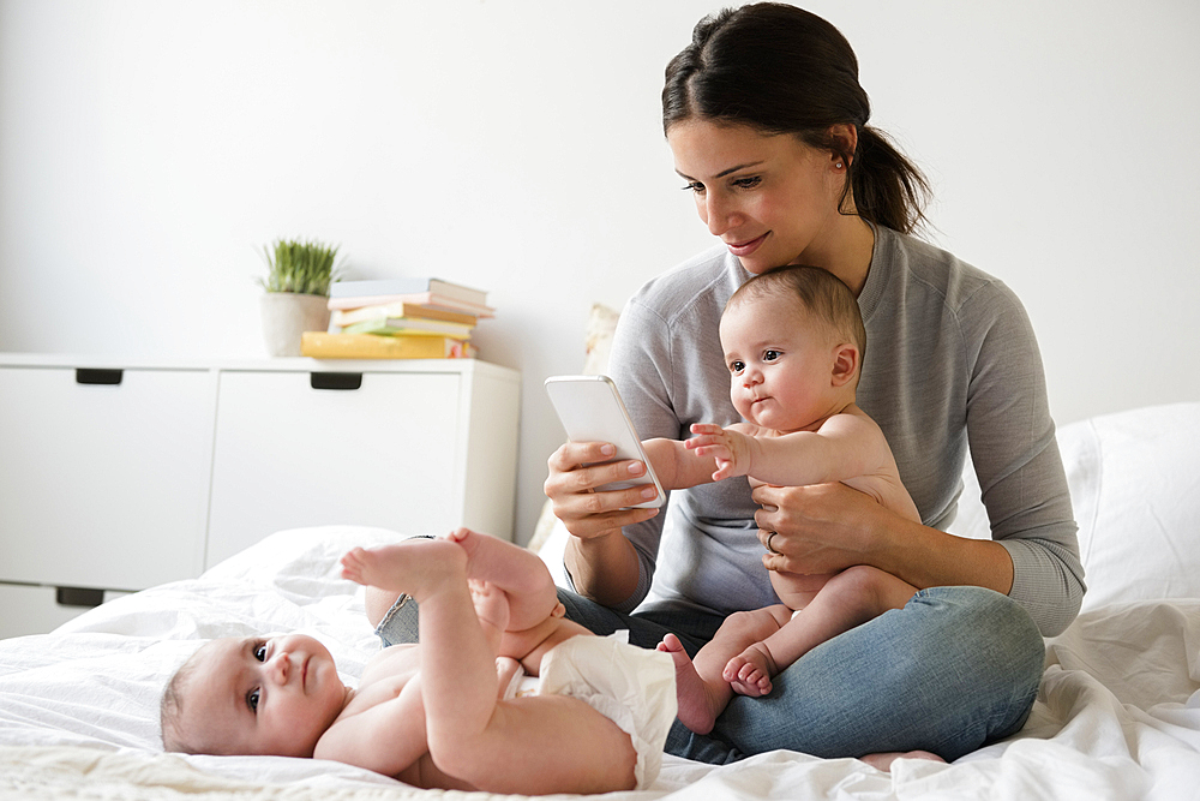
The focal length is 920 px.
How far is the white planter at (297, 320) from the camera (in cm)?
225.8
